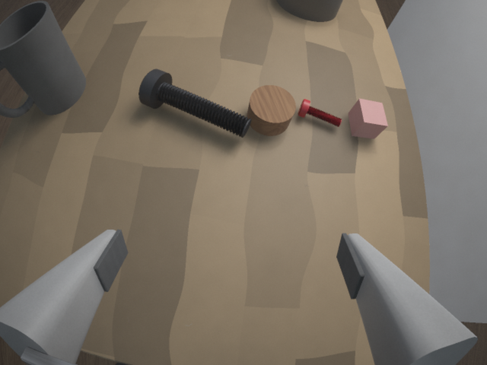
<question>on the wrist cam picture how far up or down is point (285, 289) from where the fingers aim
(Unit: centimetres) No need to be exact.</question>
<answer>10 centimeters down</answer>
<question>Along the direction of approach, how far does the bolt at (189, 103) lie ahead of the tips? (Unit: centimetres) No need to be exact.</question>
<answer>~15 centimeters</answer>
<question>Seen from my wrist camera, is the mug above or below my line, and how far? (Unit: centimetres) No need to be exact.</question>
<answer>10 centimeters up</answer>
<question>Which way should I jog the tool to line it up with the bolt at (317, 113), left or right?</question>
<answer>Right</answer>
